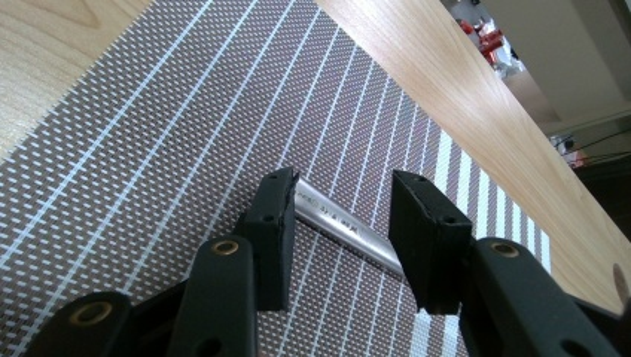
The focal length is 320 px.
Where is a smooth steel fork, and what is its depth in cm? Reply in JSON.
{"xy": [344, 222], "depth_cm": 13.1}
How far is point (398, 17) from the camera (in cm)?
20.4
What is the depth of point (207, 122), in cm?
11.0
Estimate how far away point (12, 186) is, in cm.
7.7
